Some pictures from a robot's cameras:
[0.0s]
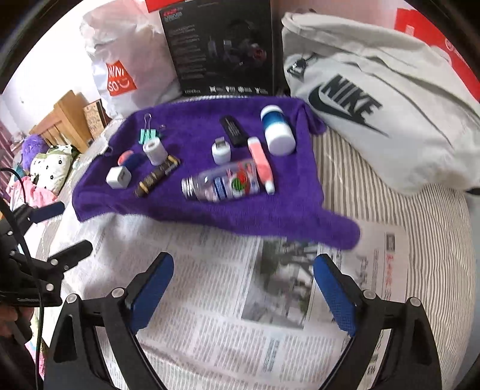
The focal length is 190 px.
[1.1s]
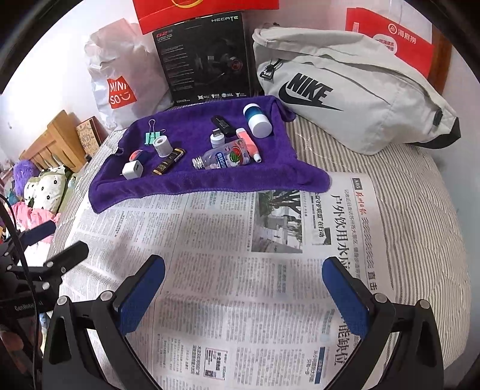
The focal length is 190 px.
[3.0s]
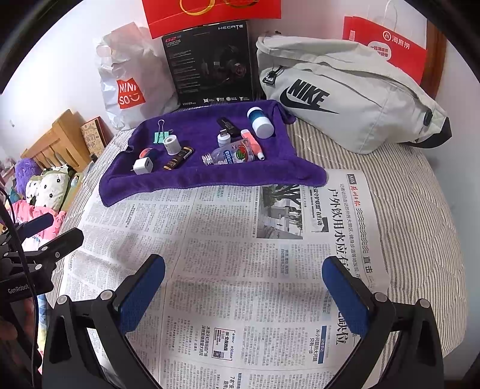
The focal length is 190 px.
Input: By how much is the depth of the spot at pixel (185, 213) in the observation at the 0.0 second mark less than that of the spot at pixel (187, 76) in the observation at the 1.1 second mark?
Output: 18.1 cm
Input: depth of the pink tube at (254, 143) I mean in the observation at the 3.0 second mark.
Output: Around 31.2 cm
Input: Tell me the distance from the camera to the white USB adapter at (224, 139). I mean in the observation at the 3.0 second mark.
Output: Around 31.3 cm
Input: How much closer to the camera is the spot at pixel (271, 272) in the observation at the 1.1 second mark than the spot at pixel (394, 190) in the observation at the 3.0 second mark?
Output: 5.6 cm
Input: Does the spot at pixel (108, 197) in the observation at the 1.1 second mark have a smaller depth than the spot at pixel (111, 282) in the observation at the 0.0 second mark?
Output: No
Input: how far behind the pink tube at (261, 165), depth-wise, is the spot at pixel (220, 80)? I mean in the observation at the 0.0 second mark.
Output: Around 9.8 cm
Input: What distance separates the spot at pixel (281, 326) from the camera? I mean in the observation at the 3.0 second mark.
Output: Around 16.6 cm
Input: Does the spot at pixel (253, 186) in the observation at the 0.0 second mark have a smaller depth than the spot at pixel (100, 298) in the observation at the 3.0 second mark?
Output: No
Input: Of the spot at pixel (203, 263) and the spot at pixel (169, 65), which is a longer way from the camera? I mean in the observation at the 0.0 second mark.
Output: The spot at pixel (169, 65)
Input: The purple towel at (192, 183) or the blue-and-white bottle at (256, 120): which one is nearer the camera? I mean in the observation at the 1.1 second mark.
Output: The purple towel
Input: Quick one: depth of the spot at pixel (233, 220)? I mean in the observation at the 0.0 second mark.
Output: Around 17.0 cm
